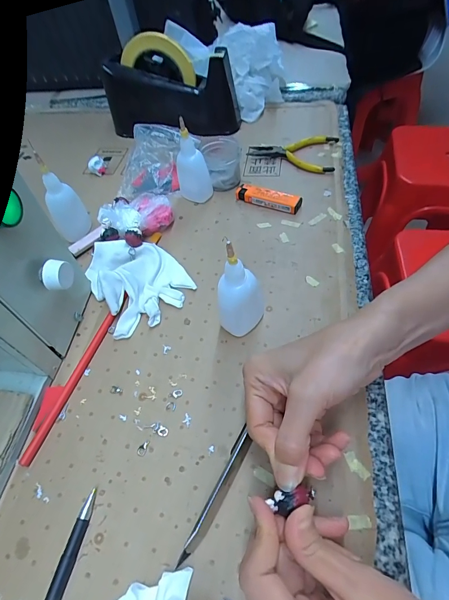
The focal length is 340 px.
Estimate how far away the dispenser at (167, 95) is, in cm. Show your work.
Opposite edges: (103, 84), (234, 85)
Actual size ≈ 20.0 cm
Size in pixels = sqrt((234 - 103)^2 + (85 - 84)^2) = 131 px
Depth = focal length * actual size / size in pixels = 340 * 20.0 / 131 = 51.9 cm
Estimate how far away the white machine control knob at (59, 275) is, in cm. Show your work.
Opposite edges: (40, 274), (74, 274)
Actual size ≈ 2.9 cm
Size in pixels = 74 - 40 = 34 px
Depth = focal length * actual size / size in pixels = 340 * 2.9 / 34 = 29.0 cm
